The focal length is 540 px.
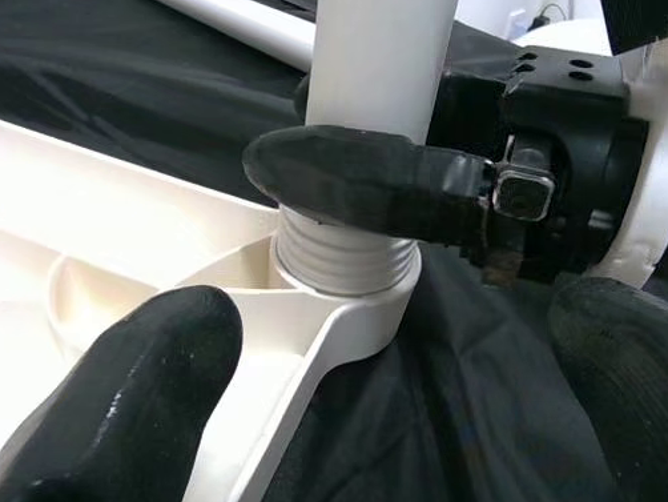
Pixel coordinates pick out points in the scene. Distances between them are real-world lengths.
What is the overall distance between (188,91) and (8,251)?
0.153 metres

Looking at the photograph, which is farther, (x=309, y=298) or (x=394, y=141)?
(x=309, y=298)

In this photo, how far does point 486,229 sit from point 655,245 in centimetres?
3.9

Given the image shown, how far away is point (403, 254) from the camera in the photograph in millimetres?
188

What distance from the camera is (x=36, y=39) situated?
355mm

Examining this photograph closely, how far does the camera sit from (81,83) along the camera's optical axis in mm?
319

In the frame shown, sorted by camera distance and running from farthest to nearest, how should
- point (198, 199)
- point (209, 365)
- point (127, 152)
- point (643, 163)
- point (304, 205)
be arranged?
point (127, 152) → point (198, 199) → point (304, 205) → point (643, 163) → point (209, 365)

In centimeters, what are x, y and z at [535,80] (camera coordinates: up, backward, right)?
(4.3, -13.6, 5.1)

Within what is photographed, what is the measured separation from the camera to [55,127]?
305 mm

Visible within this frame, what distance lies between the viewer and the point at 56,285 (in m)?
0.191

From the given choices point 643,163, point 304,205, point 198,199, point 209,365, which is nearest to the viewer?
point 209,365

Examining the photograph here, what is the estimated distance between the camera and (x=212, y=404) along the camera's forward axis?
88 millimetres

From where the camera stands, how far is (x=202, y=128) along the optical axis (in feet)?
1.027

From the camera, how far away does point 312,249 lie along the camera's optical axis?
0.177 m

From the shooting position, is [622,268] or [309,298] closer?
[622,268]

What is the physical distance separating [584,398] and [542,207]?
0.051m

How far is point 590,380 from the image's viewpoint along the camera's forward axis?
0.083m

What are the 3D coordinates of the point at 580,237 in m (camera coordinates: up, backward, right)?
(0.003, -0.134, 0.062)

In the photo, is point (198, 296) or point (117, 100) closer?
point (198, 296)

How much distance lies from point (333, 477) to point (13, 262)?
14.4 centimetres

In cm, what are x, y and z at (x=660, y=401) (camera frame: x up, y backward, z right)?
(-1.9, -6.6, 4.1)

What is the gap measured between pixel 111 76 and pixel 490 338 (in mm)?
261

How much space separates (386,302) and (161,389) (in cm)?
13.1
